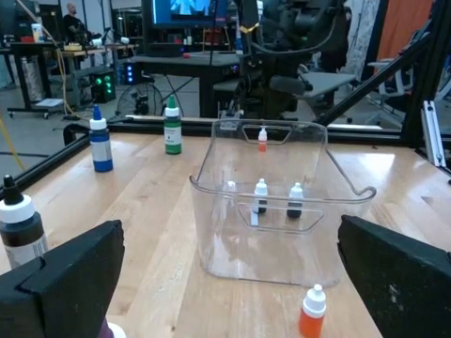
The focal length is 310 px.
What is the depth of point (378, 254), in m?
0.08
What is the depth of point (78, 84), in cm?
390.1
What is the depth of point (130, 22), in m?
4.29
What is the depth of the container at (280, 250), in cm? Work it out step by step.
Physical size ≈ 14.4 cm
Opposite edges: (193, 192), (365, 211)
Size in the image = √((365 - 193)² + (211 - 192)²) = 173 px
Depth = focal length × physical size / size in the image = 310 × 14.4 / 173 = 25.8 cm
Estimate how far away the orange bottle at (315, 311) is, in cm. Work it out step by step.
Physical size ≈ 1.7 cm
Opposite edges: (301, 309), (324, 313)
Size in the image = √((324 - 301)² + (313 - 309)²) = 23 px
Depth = focal length × physical size / size in the image = 310 × 1.7 / 23 = 22.9 cm
